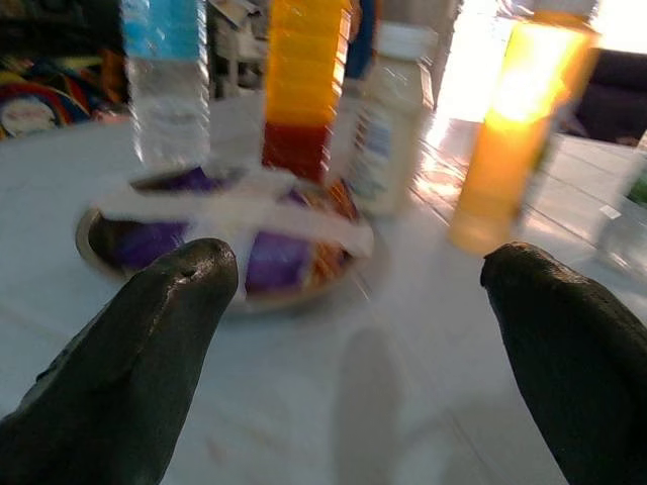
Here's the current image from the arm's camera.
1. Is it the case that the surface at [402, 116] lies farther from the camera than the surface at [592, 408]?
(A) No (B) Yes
B
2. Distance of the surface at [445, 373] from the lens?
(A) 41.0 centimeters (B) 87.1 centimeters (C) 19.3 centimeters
C
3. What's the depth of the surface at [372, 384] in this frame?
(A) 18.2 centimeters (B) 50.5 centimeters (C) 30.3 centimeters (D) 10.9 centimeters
A
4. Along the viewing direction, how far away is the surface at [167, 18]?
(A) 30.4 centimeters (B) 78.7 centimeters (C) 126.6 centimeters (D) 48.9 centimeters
A
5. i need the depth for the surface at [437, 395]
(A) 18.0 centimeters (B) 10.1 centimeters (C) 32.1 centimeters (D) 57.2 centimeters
A
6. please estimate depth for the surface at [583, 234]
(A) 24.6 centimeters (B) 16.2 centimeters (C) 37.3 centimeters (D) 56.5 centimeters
C
